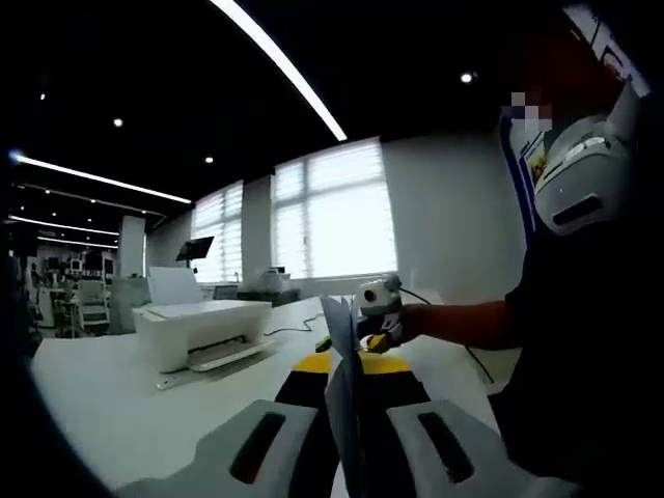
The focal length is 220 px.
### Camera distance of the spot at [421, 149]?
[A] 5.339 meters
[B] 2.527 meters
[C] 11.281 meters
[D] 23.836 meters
B

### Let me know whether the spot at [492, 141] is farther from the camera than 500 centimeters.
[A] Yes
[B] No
B

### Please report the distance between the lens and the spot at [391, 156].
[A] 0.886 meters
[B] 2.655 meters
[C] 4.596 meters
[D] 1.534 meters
B

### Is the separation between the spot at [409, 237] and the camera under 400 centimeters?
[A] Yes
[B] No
A

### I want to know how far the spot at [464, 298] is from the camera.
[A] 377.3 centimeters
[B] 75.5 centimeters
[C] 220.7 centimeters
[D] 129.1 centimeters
C

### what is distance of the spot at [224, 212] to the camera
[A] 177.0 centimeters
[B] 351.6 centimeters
B

